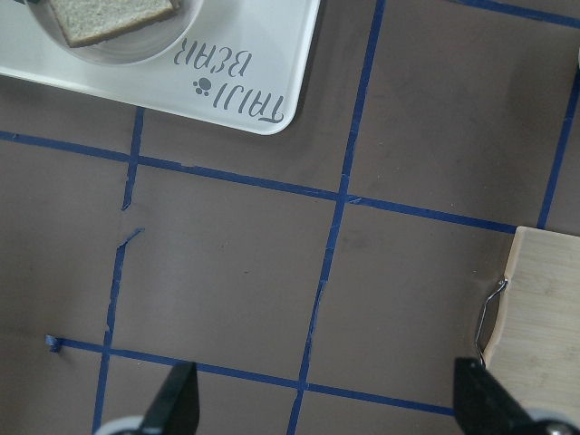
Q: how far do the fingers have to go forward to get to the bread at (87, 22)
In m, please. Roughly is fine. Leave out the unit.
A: 0.29
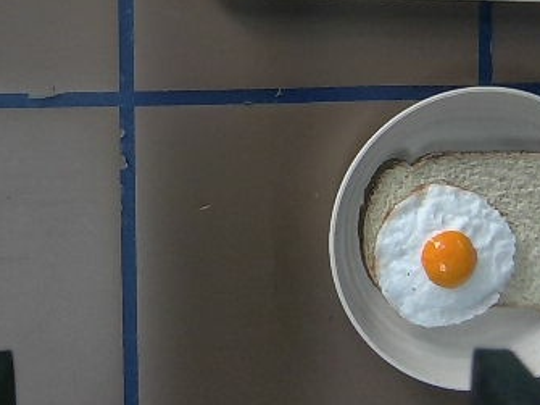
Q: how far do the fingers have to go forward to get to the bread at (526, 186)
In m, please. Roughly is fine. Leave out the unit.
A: 0.33
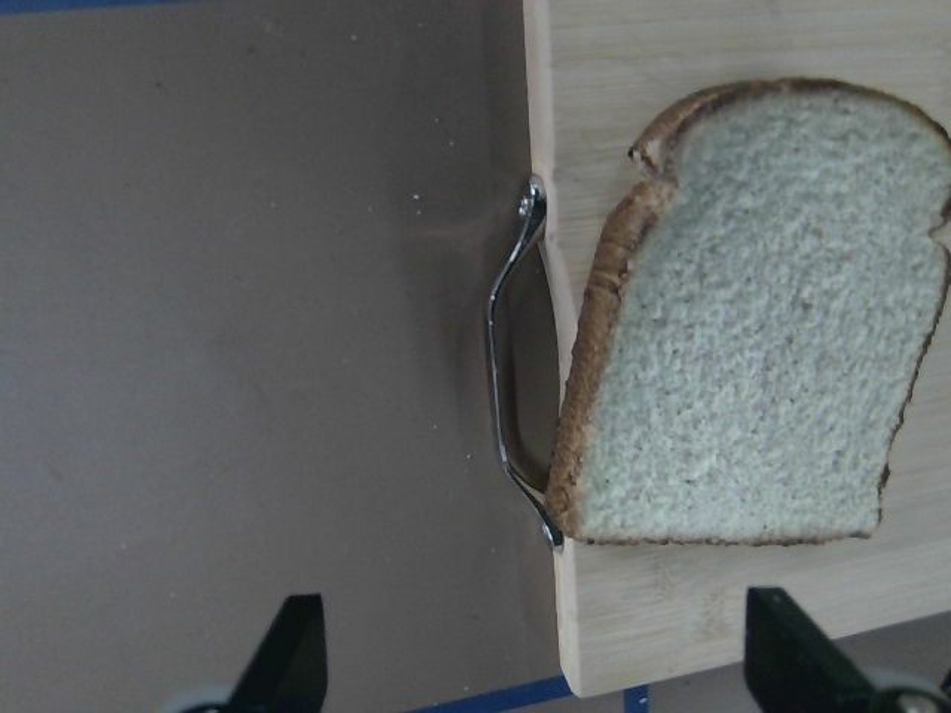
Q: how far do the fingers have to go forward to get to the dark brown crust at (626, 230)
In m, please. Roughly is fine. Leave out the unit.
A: 0.03
